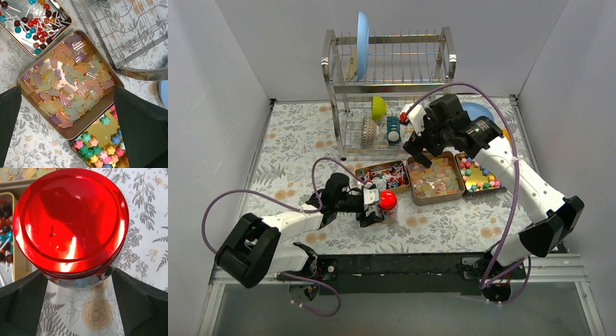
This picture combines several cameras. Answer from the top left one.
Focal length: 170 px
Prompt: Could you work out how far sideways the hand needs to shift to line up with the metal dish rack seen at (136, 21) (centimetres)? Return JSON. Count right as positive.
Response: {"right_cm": 17.3}

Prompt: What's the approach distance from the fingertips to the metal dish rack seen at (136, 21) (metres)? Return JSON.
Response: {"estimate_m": 0.285}

